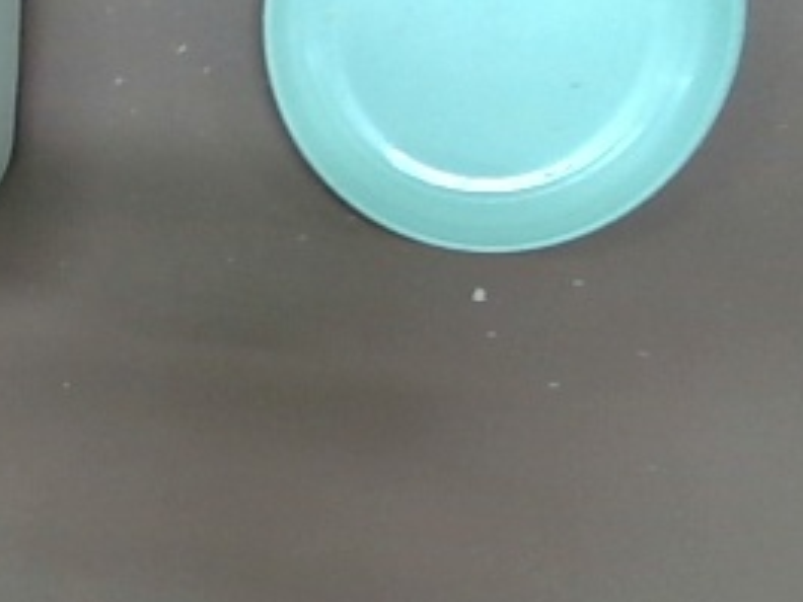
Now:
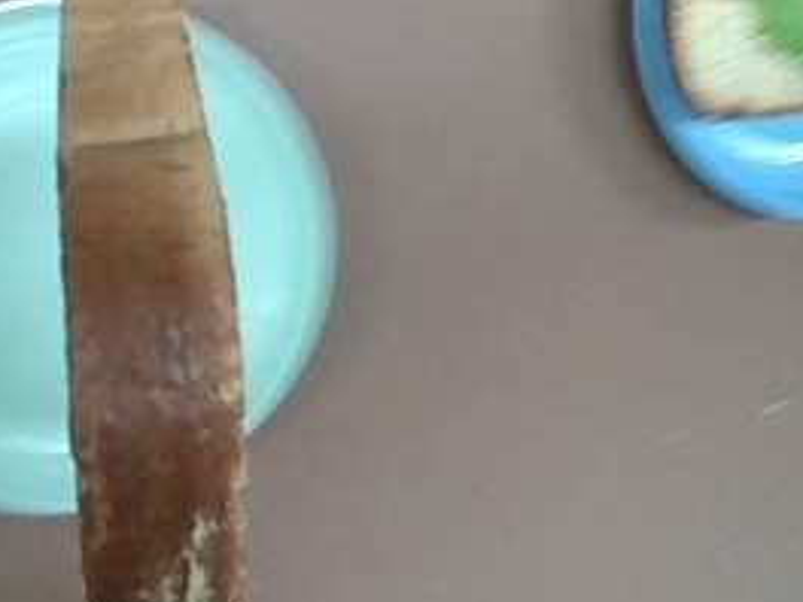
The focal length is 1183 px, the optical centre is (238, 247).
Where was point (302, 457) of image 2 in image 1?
[642, 278]
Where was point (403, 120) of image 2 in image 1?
out of view
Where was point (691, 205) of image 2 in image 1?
out of view
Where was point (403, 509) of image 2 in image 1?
[721, 360]
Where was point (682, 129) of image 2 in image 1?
out of view
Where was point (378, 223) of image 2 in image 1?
[783, 79]
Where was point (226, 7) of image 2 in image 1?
out of view
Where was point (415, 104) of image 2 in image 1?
out of view
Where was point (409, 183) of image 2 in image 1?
out of view
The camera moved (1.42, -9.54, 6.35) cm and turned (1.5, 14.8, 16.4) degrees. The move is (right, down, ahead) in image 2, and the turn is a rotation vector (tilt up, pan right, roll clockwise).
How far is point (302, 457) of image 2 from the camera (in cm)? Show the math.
In image 1: (642, 278)
Lens distortion: small
Without the rotation = (642, 278) rotated by (-1.5, -14.8, -16.4) degrees = (323, 239)
Shift in y = 239 − 457 = -218 px
Pixels from centre = 239 − 247 = -8 px
Depth = (focal length × move down − pixels from centre × move ahead) ÷ shift = (1183 × (-9.54) − (-8) × 6.35) ÷ (-218) = (-11285.82 − (-50.8)) ÷ (-218) = -11235.02 ÷ (-218) = 51.5 cm
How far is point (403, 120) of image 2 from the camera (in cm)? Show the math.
In image 1: out of view, so can't triangulate
Depth by eye ≈ 49.3 cm
